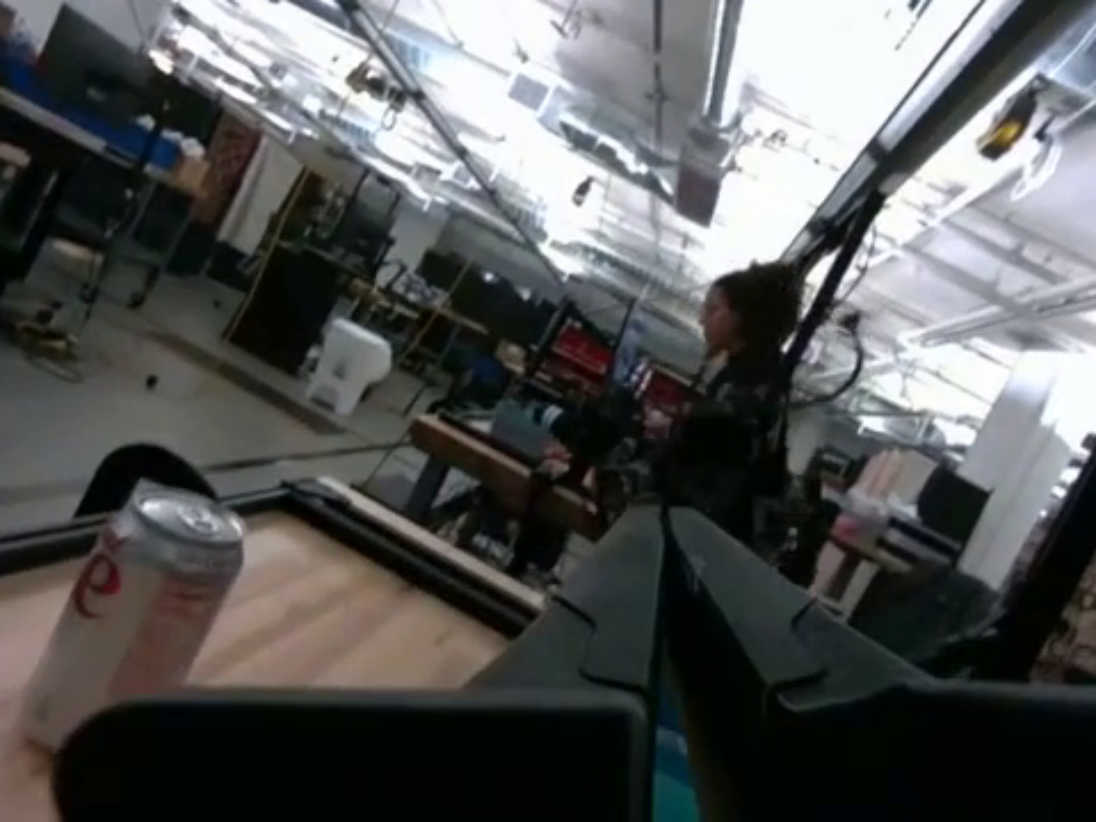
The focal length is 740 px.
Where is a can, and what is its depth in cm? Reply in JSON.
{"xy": [163, 567], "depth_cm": 34.3}
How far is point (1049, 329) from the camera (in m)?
4.494
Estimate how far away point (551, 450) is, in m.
2.047
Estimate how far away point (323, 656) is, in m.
0.553
